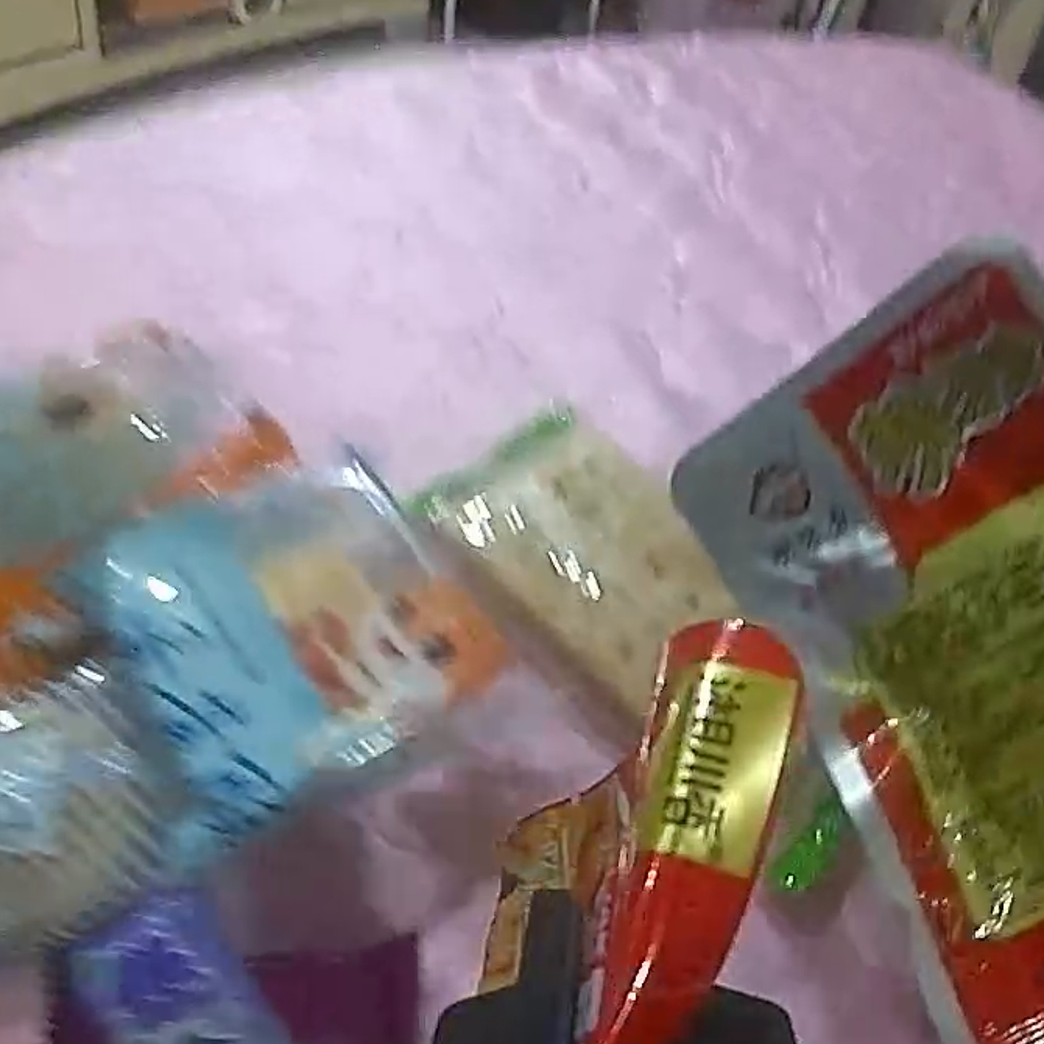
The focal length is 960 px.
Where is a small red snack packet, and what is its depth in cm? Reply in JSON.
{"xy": [698, 806], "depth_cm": 9.4}
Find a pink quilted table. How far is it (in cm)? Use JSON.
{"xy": [438, 276], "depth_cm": 28.2}
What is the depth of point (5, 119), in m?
1.059
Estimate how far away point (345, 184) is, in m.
0.310
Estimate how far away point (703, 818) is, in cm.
9.4
